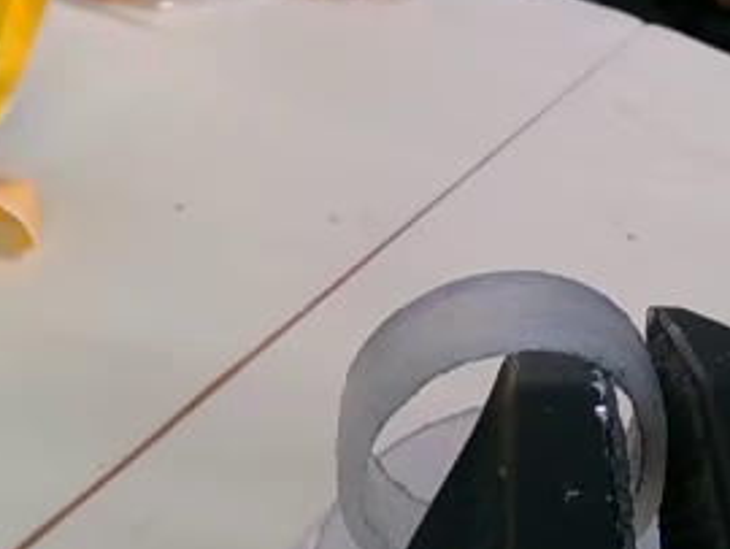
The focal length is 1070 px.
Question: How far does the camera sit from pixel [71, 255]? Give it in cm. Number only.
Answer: 42.0

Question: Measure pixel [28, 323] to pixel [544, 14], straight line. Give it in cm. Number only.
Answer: 44.3

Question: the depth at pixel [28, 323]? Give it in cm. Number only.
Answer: 38.7

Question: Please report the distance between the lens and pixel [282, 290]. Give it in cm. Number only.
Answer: 42.2

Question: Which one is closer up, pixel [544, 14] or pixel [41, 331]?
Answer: pixel [41, 331]

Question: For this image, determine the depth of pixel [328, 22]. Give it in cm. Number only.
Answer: 63.4

